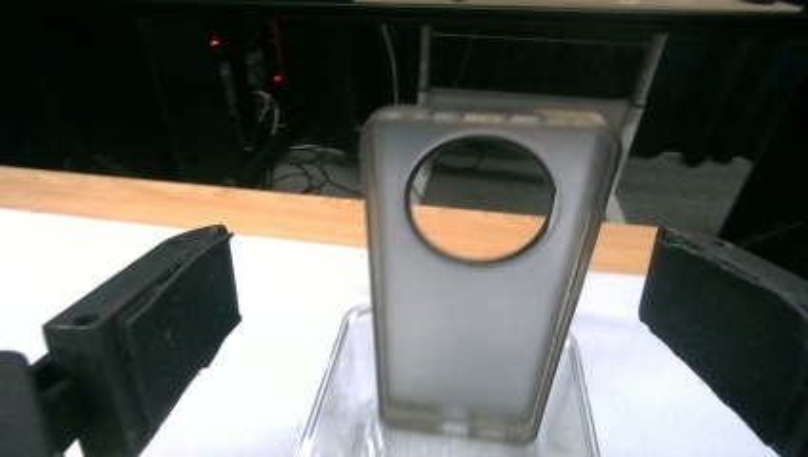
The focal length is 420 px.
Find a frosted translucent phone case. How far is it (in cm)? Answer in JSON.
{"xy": [473, 318], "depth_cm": 17.5}
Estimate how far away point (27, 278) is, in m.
0.312
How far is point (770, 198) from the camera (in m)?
1.025
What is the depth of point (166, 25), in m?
1.218
